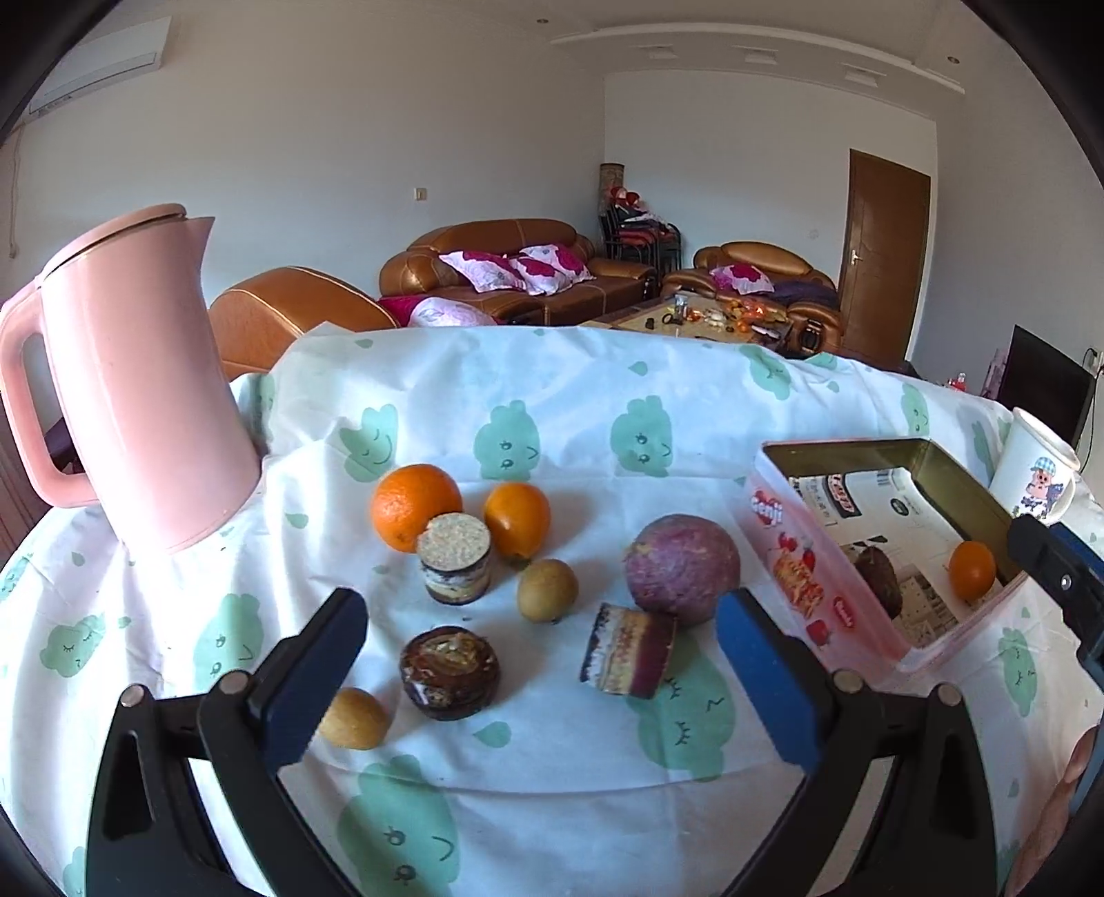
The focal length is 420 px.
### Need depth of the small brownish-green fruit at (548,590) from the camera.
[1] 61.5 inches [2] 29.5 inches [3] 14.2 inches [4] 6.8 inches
4

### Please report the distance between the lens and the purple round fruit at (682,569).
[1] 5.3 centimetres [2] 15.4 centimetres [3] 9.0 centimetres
2

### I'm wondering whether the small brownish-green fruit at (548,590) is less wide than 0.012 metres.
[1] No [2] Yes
1

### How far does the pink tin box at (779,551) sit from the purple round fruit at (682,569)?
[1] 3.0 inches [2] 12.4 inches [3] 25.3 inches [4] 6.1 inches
1

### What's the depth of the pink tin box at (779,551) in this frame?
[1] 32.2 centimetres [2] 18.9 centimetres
2

